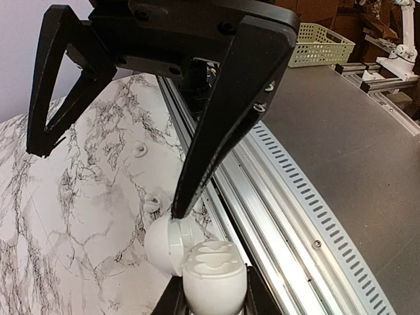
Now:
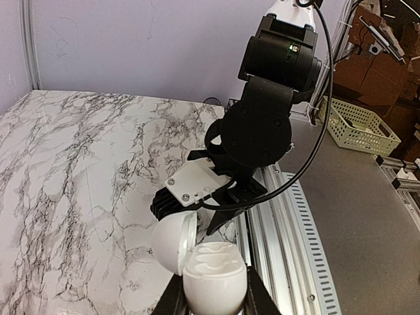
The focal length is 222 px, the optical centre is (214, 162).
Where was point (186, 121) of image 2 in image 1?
[116, 101]
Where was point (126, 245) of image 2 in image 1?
[91, 263]
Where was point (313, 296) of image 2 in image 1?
[318, 241]
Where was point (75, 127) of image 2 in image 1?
[11, 158]
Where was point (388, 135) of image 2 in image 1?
[339, 41]
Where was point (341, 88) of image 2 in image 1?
hidden
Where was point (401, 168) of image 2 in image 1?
[365, 70]
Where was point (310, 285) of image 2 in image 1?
[311, 230]
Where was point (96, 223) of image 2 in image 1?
[56, 251]
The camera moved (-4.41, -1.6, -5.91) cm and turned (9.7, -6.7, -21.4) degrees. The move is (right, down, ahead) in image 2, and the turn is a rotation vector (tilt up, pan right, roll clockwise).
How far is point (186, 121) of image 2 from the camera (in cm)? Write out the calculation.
Same point in image 1: (116, 101)
Lens distortion: too large to triangulate
Depth by eye ≈ 56.7 cm
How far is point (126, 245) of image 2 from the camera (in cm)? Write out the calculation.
Same point in image 1: (91, 263)
Lens distortion: too large to triangulate
Depth by eye ≈ 29.1 cm
